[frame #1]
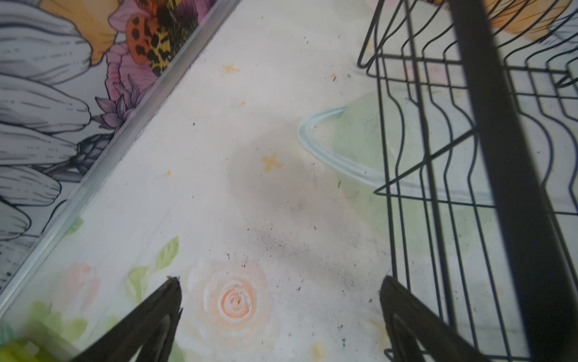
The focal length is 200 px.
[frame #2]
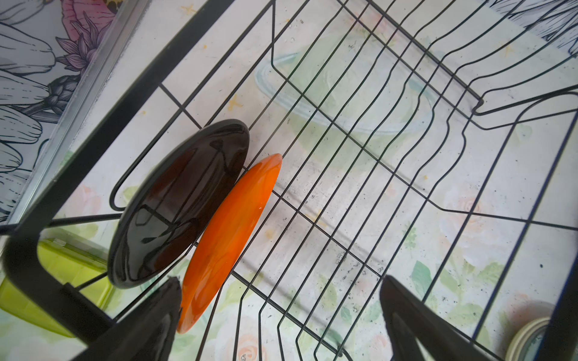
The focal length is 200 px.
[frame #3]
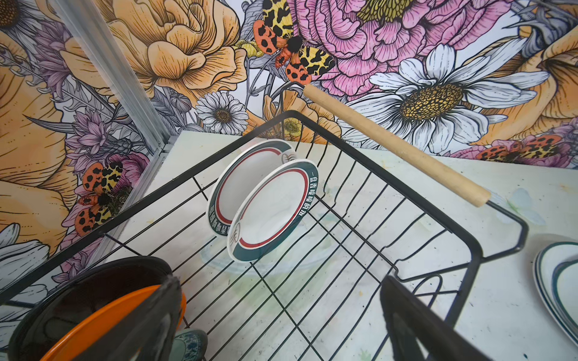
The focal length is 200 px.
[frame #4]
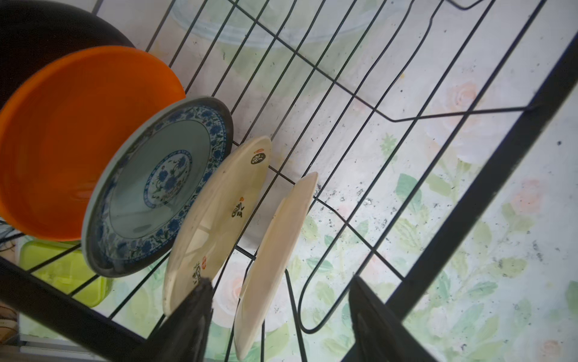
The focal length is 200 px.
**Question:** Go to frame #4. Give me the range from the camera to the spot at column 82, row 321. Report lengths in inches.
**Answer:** ~4.7 inches.

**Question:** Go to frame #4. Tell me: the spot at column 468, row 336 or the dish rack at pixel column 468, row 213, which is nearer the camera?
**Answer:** The dish rack at pixel column 468, row 213.

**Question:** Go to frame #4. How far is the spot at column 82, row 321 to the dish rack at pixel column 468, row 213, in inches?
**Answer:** ~9.1 inches.

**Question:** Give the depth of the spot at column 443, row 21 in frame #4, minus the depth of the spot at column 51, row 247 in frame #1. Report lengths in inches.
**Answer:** 1.8 inches.

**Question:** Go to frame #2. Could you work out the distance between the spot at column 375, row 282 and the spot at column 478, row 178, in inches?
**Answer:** ~8.6 inches.

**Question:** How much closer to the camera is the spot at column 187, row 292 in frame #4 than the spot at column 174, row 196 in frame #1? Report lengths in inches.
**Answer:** 2.3 inches.

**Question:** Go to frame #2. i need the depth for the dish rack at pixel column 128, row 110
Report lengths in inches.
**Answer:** ~4.6 inches.

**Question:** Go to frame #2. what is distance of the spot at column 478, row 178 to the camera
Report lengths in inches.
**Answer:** ~12.1 inches.

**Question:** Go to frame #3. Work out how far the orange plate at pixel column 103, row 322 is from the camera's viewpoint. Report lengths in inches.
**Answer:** ~7.8 inches.

